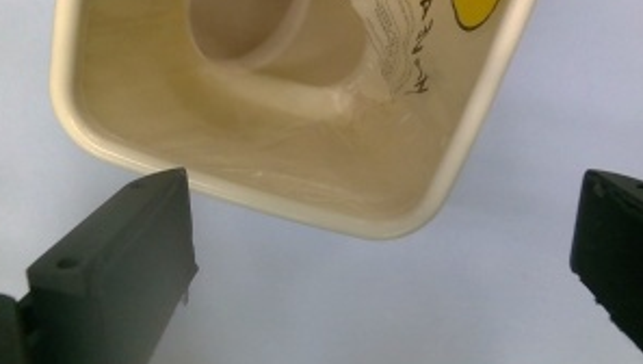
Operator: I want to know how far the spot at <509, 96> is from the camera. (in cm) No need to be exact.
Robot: 31
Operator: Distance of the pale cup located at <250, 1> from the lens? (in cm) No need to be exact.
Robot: 29
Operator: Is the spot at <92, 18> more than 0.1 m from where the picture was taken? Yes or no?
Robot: yes
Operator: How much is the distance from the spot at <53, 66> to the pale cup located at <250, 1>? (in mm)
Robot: 143
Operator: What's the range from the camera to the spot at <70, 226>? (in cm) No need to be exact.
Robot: 35
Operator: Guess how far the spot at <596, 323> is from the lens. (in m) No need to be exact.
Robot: 0.37
